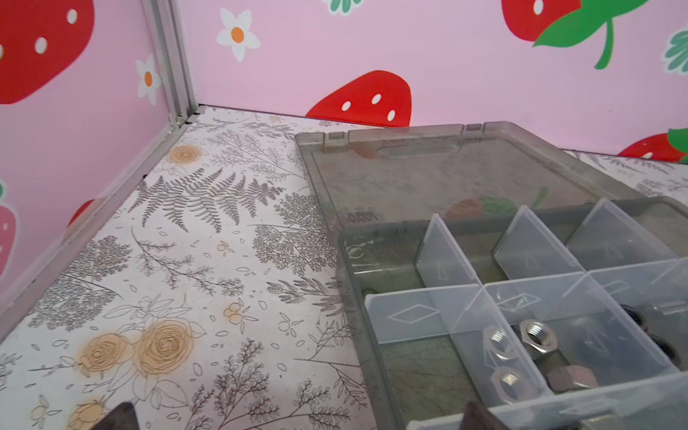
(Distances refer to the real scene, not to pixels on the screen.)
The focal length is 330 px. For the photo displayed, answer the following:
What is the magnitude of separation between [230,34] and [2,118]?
28.3 cm

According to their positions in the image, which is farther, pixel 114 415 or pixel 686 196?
pixel 686 196

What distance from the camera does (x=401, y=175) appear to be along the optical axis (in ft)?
1.242

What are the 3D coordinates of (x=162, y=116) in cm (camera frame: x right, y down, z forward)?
(-25.5, -12.9, 43.5)

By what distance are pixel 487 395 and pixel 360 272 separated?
0.114 m

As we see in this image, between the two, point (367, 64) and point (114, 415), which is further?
point (367, 64)

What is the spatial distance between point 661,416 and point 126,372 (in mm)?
306

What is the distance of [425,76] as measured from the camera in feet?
1.484

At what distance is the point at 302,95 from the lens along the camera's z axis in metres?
0.480

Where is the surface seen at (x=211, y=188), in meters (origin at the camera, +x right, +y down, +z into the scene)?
(-0.144, -0.026, 0.339)

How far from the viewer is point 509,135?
467mm

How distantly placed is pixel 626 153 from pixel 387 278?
42.3cm

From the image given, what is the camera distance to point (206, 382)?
0.199 metres

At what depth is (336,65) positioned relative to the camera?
0.455 metres

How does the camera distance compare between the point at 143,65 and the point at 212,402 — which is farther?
the point at 143,65

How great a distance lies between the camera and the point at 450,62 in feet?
1.450

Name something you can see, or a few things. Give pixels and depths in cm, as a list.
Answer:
- nuts (530, 334): 24.6 cm
- screws (680, 306): 25.7 cm

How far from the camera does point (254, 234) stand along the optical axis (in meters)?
0.295
